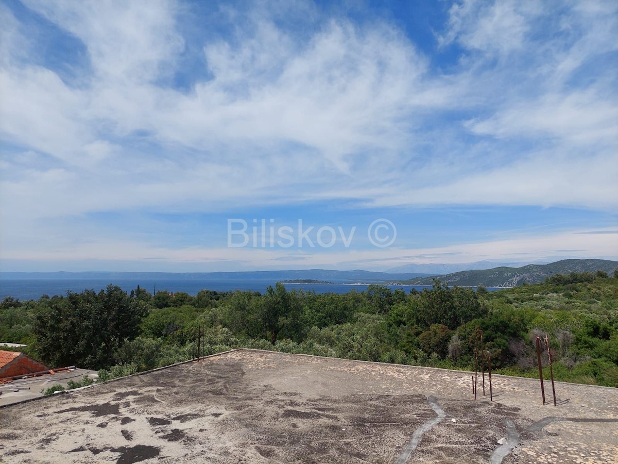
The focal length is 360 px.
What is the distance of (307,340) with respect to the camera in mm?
21438

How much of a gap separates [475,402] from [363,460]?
340cm

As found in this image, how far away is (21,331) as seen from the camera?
2755 cm

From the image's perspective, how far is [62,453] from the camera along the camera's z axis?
187 inches

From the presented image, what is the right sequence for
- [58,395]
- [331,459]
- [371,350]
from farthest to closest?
[371,350] > [58,395] > [331,459]

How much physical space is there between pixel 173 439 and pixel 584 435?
6.01 m

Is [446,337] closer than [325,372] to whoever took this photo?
No

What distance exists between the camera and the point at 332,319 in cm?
3497

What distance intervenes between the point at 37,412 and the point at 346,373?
21.3 ft

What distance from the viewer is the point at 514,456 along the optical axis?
4.71 metres

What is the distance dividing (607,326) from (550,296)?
1001 inches

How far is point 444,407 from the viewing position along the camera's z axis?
21.9 ft

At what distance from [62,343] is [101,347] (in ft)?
5.46

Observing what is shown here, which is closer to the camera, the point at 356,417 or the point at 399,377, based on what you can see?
the point at 356,417

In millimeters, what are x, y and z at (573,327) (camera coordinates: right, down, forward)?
(11361, 4096, 15531)

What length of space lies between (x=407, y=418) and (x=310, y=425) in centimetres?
165

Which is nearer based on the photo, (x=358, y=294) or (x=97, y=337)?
(x=97, y=337)

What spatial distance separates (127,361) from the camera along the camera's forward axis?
14500 millimetres

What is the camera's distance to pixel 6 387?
332 inches

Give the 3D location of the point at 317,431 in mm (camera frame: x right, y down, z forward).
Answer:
(130, 3037, 5527)

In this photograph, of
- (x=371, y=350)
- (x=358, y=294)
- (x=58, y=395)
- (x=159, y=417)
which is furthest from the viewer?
(x=358, y=294)

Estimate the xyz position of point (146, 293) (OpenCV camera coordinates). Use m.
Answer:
(-26.87, 10.15, 59.72)

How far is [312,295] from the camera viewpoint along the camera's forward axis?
40.4 m
